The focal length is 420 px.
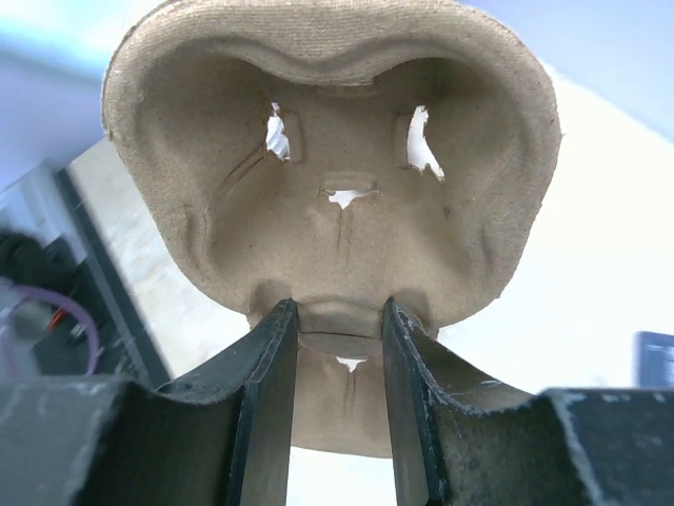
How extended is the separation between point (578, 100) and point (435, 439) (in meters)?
0.660

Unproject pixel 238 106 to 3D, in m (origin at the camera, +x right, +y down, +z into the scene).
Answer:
(-0.030, -0.043, 0.117)

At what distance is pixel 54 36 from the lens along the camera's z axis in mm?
652

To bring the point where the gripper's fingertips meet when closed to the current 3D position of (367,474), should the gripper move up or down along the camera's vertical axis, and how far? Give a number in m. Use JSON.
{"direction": "down", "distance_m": 0.223}

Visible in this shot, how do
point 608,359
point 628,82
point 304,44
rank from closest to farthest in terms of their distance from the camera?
point 304,44 < point 608,359 < point 628,82

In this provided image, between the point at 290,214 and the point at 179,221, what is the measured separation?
0.137 ft

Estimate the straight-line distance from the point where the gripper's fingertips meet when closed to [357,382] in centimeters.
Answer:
5.2

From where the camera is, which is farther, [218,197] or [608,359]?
[608,359]

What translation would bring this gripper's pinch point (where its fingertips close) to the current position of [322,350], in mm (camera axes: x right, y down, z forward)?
(-7, 17, 9)

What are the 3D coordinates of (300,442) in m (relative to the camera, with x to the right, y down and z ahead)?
(-0.021, 0.087, 0.196)

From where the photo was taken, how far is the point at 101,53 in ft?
2.317

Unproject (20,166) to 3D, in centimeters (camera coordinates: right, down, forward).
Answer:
(-60.5, -17.4, 76.1)

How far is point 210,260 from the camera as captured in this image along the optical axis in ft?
0.419

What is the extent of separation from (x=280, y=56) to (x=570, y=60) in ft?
2.121

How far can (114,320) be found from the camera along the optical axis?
0.611m

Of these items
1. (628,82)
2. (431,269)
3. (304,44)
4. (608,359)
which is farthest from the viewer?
(628,82)

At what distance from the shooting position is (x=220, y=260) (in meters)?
0.132

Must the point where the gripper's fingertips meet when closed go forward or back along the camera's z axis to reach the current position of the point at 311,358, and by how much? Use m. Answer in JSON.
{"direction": "forward", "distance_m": 0.035}

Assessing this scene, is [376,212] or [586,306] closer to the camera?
[376,212]

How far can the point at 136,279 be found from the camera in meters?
0.632

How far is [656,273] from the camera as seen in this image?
18.66 inches

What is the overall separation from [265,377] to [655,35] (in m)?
0.602

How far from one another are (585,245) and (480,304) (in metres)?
0.453

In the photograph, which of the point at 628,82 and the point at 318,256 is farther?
the point at 628,82

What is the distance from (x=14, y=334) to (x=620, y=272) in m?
0.855

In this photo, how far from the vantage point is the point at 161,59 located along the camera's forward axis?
8.4 centimetres

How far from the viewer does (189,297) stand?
1.969ft
